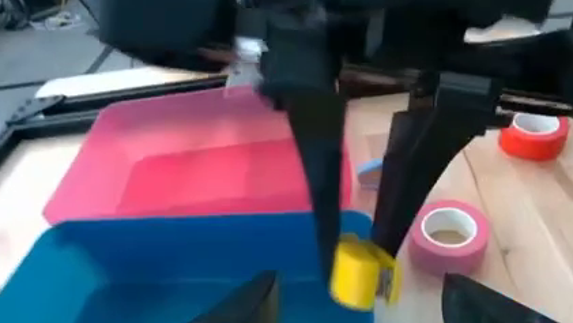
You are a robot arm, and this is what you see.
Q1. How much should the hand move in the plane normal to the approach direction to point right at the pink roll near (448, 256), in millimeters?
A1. 85 mm right / 88 mm down

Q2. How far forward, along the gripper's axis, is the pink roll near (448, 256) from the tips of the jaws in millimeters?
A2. about 206 mm

